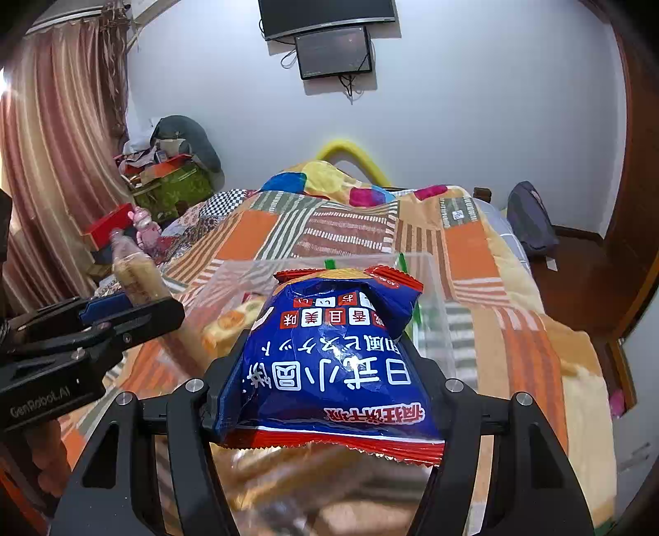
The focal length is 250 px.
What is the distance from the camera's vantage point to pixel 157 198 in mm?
1341

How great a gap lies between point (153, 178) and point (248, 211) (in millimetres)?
1074

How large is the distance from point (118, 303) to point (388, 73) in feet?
4.850

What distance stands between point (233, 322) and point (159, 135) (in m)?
1.829

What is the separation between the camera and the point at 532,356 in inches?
7.16

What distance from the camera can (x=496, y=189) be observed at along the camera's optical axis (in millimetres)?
1237

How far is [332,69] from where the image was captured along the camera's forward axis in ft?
3.314

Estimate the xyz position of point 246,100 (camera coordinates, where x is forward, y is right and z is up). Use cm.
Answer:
(126.6, -46.7, 107.4)

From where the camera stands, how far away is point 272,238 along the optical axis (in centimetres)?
59.5

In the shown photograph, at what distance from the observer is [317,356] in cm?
7.7

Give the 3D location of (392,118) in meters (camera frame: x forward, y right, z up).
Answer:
(1.178, 0.385, 0.853)

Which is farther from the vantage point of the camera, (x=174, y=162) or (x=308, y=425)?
(x=174, y=162)

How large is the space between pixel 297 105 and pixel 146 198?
112.9 centimetres

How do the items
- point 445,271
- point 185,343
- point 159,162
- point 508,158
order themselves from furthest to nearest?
point 159,162, point 508,158, point 445,271, point 185,343

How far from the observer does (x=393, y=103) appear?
112.0 centimetres

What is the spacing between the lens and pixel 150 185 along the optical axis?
127.5 centimetres

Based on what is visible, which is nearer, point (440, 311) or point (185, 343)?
point (185, 343)

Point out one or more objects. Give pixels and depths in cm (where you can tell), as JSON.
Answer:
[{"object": "biscuit pack", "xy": [336, 371], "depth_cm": 7.3}, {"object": "dark bag", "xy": [531, 222], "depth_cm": 102.5}, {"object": "curtain", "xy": [54, 164]}]
